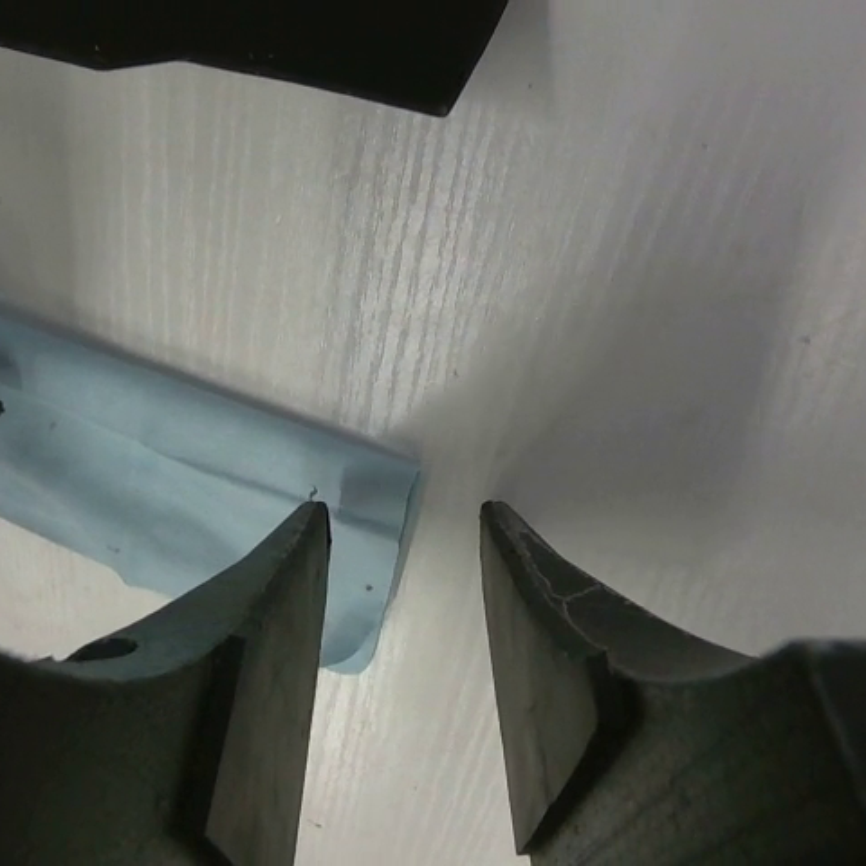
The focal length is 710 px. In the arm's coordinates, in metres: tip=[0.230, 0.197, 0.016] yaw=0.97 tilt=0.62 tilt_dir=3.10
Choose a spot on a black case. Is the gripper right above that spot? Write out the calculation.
Black case: at (197, 36)
Spot straight below the gripper: (416, 500)
Gap right in the picture ≈ -0.025 m
Gap up in the picture ≈ 0.087 m
Picture right, in the arm's axes = (cos(yaw), sin(yaw)) = (cos(0.97), sin(0.97)) = (0.565, 0.825)
Picture up, in the arm's axes = (-sin(yaw), cos(yaw)) = (-0.825, 0.565)
Move = gap right · picture right + gap up · picture up = -0.025 · (0.565, 0.825) + 0.087 · (-0.825, 0.565) = (-0.086, 0.029) m
Target = tip + move = (0.230, 0.197) + (-0.086, 0.029) = (0.144, 0.226) m
Distance to move = √((-0.086)² + 0.029²) = 0.091 m
Lined up (within 0.02 m)? 0.091 ≥ 0.02, so no
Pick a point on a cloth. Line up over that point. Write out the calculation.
Cloth: at (143, 459)
Spot straight below the gripper: (416, 500)
Gap right in the picture ≈ -0.075 m
Gap up in the picture ≈ -0.002 m
Picture right, in the arm's axes = (cos(yaw), sin(yaw)) = (cos(0.97), sin(0.97)) = (0.565, 0.825)
Picture up, in the arm's axes = (-sin(yaw), cos(yaw)) = (-0.825, 0.565)
Move = gap right · picture right + gap up · picture up = -0.075 · (0.565, 0.825) + (-0.002) · (-0.825, 0.565) = (-0.041, -0.063) m
Target = tip + move = (0.230, 0.197) + (-0.041, -0.063) = (0.189, 0.134) m
Distance to move = √((-0.041)² + (-0.063)²) = 0.075 m
Lined up before the move (within 0.02 m)? 0.075 ≥ 0.02, so no
